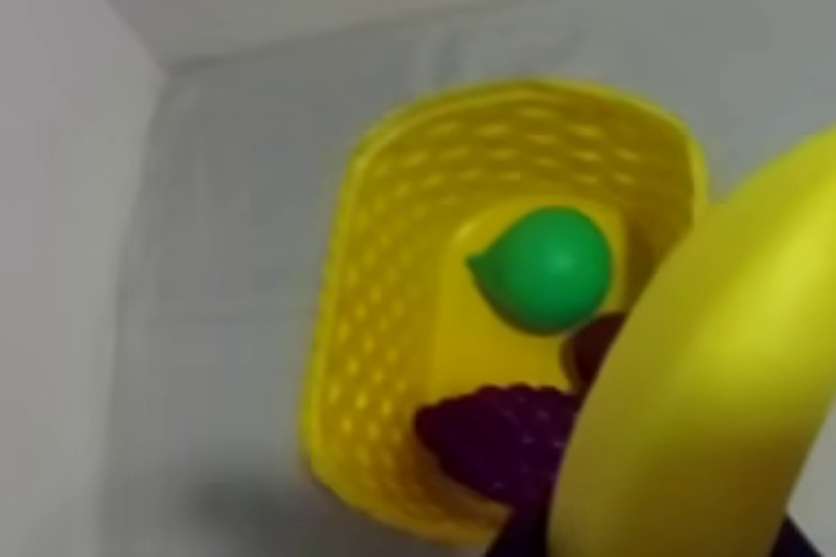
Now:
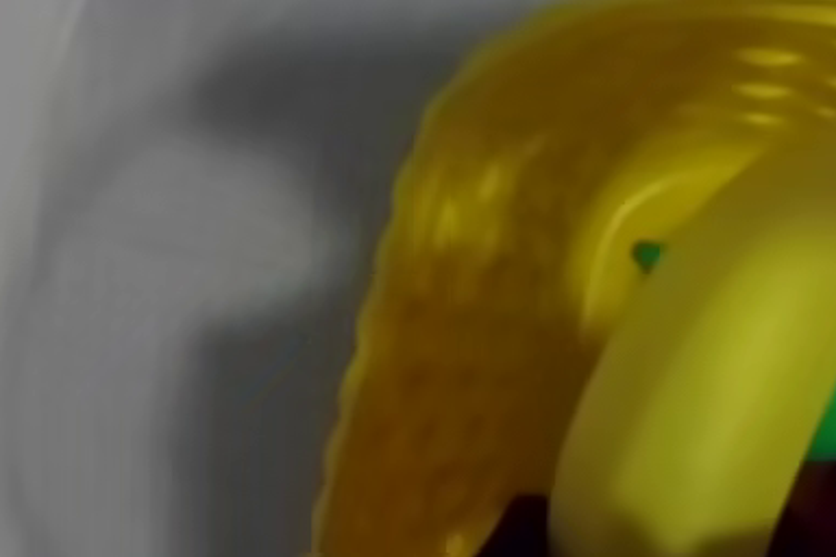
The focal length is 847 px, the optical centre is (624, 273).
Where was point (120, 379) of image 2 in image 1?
[201, 381]
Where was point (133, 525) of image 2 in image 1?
[206, 473]
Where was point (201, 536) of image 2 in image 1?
[253, 467]
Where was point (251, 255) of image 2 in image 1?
[285, 293]
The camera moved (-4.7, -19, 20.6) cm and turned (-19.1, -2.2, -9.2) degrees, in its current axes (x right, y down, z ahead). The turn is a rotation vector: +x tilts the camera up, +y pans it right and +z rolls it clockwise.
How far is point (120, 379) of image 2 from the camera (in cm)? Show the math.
Match in image 1: (201, 381)
Lens distortion: too large to triangulate
Depth ≈ 31.0 cm
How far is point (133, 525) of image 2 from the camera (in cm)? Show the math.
Match in image 1: (206, 473)
Lens distortion: too large to triangulate
Depth ≈ 30.7 cm
